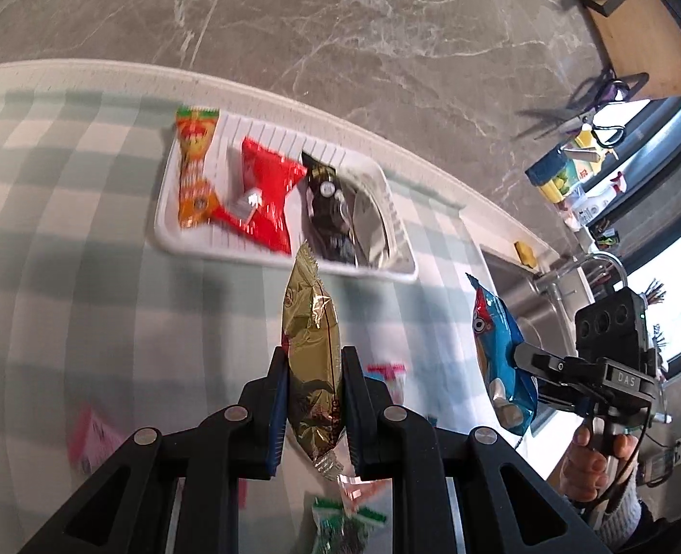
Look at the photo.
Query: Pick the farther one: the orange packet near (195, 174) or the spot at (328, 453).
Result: orange packet near (195, 174)
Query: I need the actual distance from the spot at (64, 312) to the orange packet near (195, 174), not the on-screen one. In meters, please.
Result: 0.155
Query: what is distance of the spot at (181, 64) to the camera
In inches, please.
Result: 9.1
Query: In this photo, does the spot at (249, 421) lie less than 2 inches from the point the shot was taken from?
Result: no
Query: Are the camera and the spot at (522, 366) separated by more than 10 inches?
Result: no
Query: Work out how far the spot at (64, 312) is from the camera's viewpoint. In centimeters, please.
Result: 13.8
